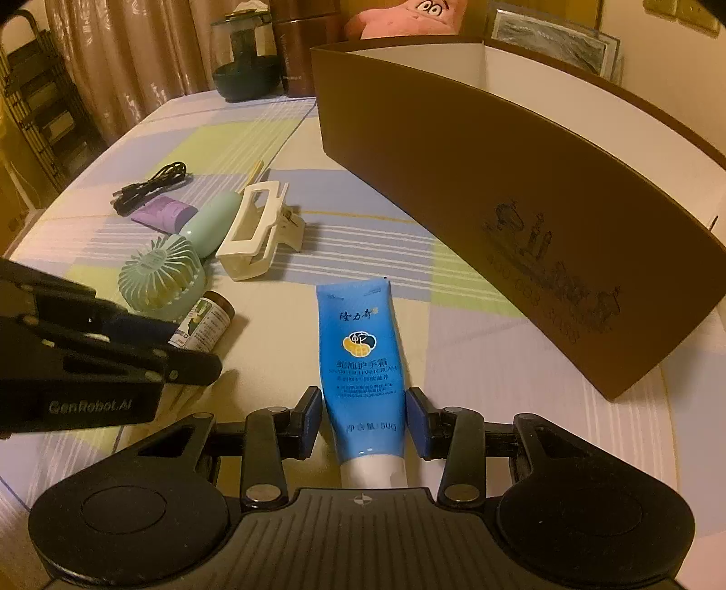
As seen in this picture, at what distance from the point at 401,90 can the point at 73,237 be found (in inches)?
14.99

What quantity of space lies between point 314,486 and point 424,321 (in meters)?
0.11

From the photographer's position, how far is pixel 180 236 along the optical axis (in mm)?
227

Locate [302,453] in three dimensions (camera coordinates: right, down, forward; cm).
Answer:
(-1.8, 4.2, 9.6)

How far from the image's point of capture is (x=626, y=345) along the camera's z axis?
13.1 centimetres

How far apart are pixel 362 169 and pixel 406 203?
2.42 inches

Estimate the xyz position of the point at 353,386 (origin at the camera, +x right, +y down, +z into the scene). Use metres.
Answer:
(-0.003, 0.031, 0.144)

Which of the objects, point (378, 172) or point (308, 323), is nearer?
point (308, 323)

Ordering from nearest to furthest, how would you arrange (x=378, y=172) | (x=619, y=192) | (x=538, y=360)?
(x=619, y=192), (x=538, y=360), (x=378, y=172)

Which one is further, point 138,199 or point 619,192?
point 138,199

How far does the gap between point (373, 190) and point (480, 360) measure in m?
0.18

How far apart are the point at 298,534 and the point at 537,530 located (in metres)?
0.04

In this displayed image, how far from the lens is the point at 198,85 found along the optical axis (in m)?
1.21

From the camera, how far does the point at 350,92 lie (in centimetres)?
22.5

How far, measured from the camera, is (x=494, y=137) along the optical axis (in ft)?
0.47

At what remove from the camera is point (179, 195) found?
1.009ft

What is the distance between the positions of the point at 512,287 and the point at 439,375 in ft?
0.24

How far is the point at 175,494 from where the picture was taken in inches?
2.02

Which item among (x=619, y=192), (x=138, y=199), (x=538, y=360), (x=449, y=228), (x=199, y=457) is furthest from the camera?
(x=138, y=199)

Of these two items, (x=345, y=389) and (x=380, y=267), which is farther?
(x=380, y=267)

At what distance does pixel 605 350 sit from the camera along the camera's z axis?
5.73 inches

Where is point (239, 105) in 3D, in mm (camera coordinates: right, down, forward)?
(-202, -347, 459)

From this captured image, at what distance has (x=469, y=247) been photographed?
213mm
